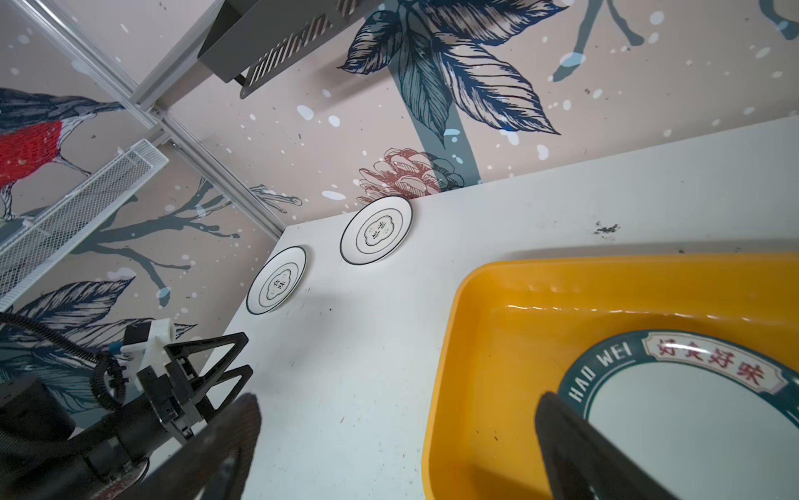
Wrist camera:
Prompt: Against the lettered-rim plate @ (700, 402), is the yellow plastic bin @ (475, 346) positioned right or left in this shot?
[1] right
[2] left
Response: 2

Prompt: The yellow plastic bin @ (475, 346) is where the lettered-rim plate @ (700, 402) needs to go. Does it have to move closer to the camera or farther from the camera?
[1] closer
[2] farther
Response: 2

